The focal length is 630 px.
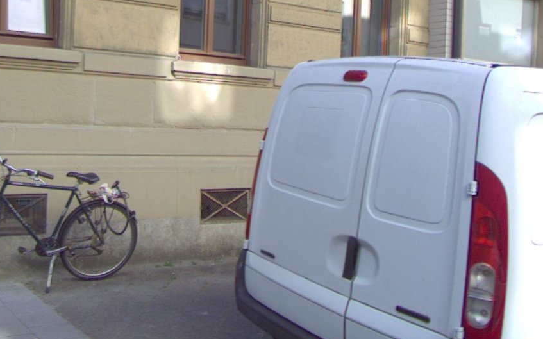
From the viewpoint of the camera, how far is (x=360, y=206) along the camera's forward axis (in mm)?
2945

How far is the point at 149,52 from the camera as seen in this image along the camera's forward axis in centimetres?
598

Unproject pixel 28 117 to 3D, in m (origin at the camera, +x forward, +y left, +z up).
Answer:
(5.21, 2.11, 0.43)

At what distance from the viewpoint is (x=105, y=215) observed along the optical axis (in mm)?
5138

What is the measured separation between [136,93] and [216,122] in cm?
100

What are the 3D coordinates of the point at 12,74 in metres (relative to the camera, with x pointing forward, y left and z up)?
(5.11, 2.22, 0.78)

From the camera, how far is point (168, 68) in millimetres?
6094

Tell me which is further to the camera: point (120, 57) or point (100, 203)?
point (120, 57)

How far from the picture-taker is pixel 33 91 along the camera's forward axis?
17.2 ft

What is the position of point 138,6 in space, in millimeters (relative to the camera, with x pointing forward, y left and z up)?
(5854, 1264, 1495)

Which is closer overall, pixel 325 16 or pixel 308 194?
pixel 308 194

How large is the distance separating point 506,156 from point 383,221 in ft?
1.79

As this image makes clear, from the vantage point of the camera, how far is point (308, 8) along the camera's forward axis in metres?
7.27

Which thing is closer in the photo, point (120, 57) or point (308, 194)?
point (308, 194)

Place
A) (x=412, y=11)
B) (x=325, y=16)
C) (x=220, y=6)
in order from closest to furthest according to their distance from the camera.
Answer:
(x=325, y=16) → (x=412, y=11) → (x=220, y=6)

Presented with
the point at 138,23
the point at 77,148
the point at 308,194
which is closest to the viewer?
the point at 308,194

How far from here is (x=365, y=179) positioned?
2.92m

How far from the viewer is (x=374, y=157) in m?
2.91

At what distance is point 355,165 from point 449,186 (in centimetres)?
46

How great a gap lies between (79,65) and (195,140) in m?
1.44

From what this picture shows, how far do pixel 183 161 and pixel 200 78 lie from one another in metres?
0.84

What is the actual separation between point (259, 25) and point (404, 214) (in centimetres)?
446

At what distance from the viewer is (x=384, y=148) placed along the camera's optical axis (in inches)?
114
